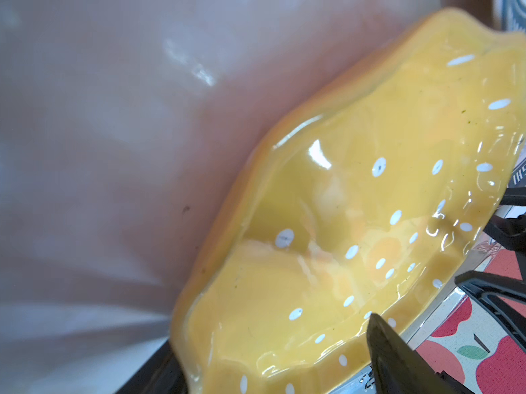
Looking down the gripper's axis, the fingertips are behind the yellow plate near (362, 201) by 0.025 m.
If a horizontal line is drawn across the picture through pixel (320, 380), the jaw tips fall above it.
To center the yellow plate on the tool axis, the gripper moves 0.035 m right and 0.042 m up.
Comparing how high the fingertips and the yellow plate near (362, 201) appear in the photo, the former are lower.
